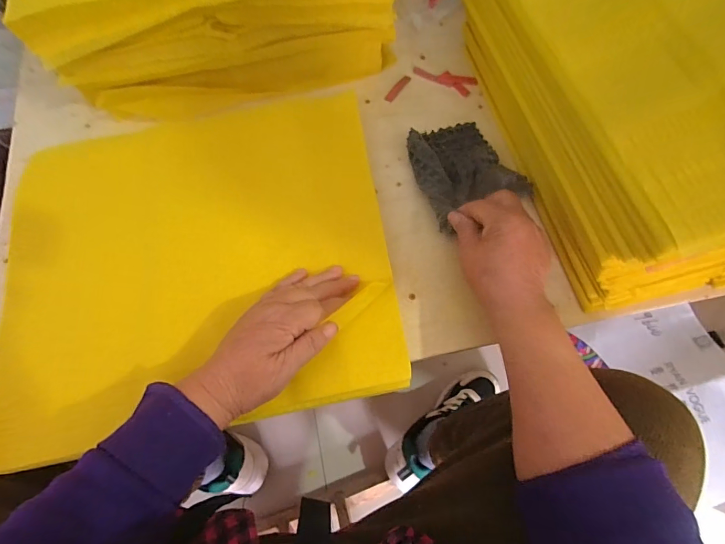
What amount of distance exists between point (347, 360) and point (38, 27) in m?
0.41

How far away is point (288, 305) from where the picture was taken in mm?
300

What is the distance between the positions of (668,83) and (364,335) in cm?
28.7

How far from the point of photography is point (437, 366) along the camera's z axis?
0.77m

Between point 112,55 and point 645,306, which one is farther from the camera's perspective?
point 112,55

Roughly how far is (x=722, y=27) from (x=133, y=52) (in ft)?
1.70

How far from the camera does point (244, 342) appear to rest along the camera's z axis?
280mm

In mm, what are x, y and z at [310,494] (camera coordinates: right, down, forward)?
(-92, 397, 672)

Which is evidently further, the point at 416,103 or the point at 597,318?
the point at 416,103

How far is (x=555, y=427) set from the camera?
25.7 centimetres

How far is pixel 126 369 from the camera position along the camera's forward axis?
32.4cm

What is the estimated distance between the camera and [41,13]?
33.9 cm

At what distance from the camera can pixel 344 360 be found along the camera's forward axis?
0.32m

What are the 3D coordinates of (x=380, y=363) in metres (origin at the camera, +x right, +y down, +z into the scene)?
(0.015, 0.078, 0.321)

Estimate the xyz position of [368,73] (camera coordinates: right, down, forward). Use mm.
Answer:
(7, -248, 473)

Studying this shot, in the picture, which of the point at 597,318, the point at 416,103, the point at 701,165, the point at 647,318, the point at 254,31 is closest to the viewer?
the point at 701,165

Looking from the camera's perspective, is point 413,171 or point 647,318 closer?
point 413,171

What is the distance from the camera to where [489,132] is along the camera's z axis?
1.446ft

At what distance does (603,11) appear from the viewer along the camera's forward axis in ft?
0.96

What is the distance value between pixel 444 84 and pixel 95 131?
439 millimetres

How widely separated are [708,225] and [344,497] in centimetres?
64.5

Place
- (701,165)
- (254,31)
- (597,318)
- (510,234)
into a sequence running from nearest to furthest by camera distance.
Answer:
1. (701,165)
2. (510,234)
3. (597,318)
4. (254,31)

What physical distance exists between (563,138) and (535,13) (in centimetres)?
11.0
